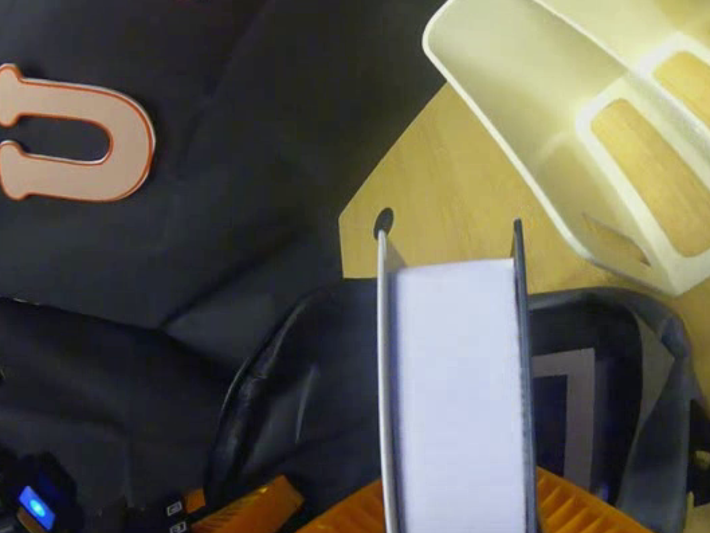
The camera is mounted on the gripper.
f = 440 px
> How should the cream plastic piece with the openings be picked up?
Gently, by its rim
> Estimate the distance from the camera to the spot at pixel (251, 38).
466 millimeters
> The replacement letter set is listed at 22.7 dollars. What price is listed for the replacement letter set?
22.7 dollars
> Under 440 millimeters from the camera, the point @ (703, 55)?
yes
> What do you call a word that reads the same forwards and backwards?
It is called a palindrome.
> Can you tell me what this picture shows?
A robot gripper's orange fingers are near a thick white block between two thin covers, above black fabric, a wooden board, a cream plastic piece with openings, and a U-shaped letter.
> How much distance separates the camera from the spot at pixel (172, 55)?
456 millimeters
